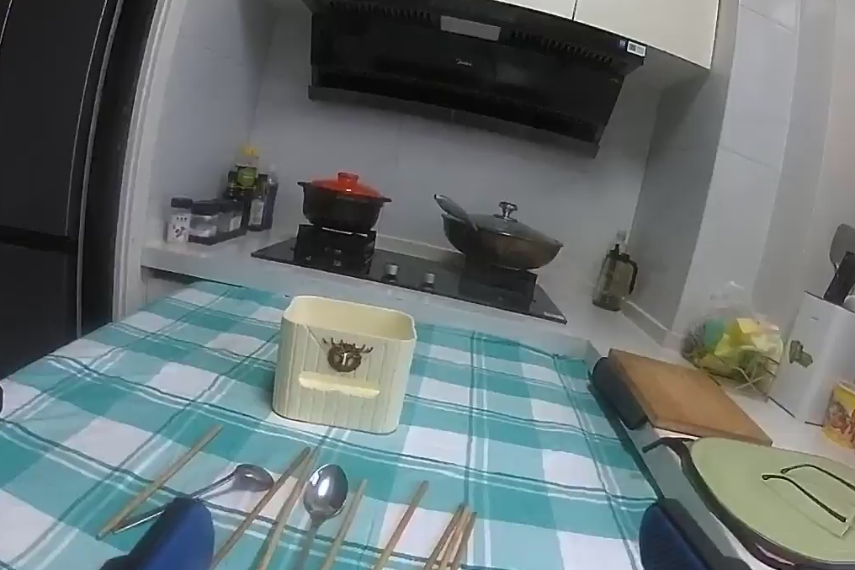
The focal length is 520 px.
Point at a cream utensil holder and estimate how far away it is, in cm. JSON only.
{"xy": [342, 370], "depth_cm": 59.3}
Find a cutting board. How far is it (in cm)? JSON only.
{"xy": [678, 396], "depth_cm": 74.9}
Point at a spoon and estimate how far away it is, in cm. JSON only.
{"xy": [323, 492], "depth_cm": 46.7}
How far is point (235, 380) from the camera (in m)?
0.674
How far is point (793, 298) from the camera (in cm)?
90.6
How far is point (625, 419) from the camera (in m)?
0.734
